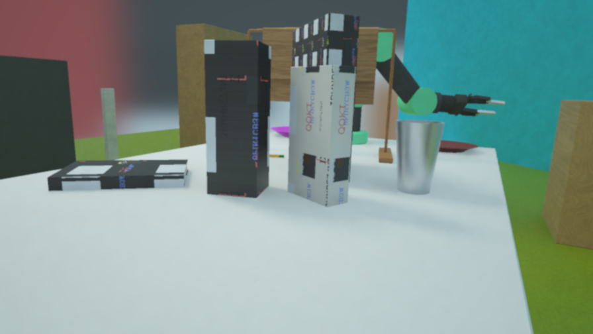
How far does the camera sit from the box at (320, 132)? Answer in a sentence. Answer: The range from the camera to the box at (320, 132) is 490 mm.
How far does the camera sit from the book at (120, 175)? Answer in a sentence. Answer: The range from the camera to the book at (120, 175) is 551 mm.
How far does the camera sit from the cup at (417, 154)? Answer in a sentence. Answer: The range from the camera to the cup at (417, 154) is 552 mm.
How far does the camera sit from the surface at (334, 33)? Answer in a sentence. Answer: The range from the camera to the surface at (334, 33) is 574 mm.
How far does the camera sit from the surface at (411, 331)? Answer in a sentence. Answer: The range from the camera to the surface at (411, 331) is 242 mm.
